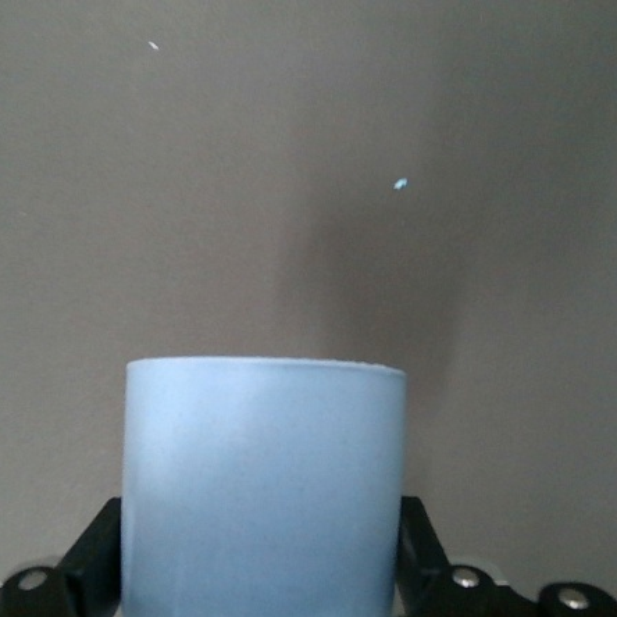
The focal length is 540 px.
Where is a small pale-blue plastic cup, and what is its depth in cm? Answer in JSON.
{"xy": [263, 464], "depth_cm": 10.4}
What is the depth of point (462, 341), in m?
0.30
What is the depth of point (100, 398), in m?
0.30
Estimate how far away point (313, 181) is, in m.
0.29
